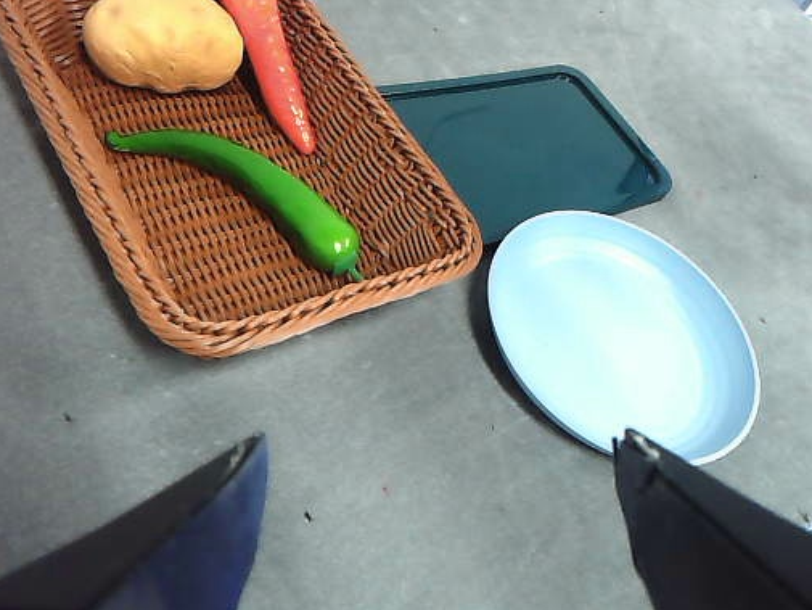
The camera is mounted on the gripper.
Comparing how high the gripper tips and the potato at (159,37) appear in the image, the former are lower.
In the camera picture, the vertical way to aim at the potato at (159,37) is up.
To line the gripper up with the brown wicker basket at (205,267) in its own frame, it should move 0.134 meters to the left and 0.050 meters down.
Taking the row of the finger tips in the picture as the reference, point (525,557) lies below it.
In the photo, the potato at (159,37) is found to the left of the gripper.
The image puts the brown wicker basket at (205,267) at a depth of 0.408 meters.
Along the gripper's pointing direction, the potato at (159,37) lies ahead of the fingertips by 0.348 meters.
